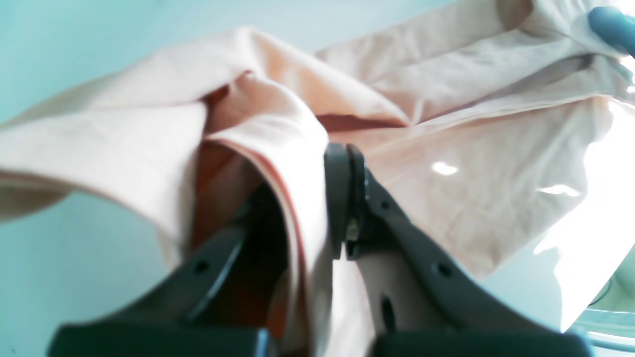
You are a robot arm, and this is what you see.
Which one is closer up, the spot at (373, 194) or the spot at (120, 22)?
The spot at (373, 194) is the nearer one.

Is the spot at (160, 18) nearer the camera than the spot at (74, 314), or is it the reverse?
The spot at (74, 314), by the look of it.

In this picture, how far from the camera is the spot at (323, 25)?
I'd estimate 20.7 centimeters.

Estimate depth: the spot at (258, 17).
Roughly 19.9 centimeters from the viewpoint.

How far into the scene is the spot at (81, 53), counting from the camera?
Depth: 17.2 centimeters.

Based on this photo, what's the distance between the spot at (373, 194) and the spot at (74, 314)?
Approximately 19.1 centimeters.

